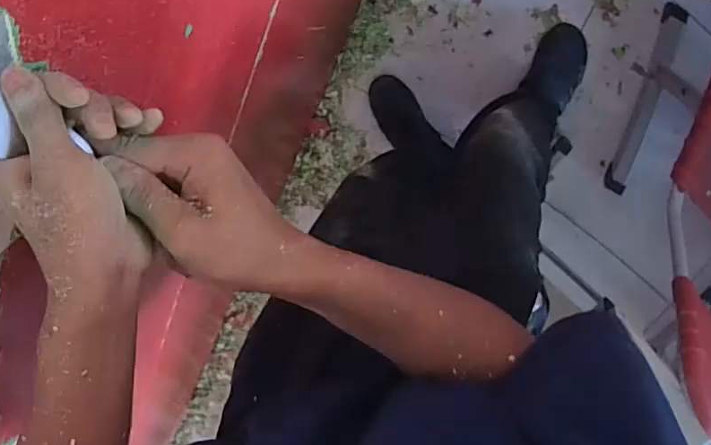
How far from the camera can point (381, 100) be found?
4.294 feet

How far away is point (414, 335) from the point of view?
0.348 meters

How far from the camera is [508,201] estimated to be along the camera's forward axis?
2.331 feet

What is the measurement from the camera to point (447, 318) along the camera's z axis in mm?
354

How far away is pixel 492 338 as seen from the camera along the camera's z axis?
36.6cm

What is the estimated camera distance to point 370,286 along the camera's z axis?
33.0 centimetres

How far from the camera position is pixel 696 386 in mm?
598

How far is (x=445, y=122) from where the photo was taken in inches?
51.41
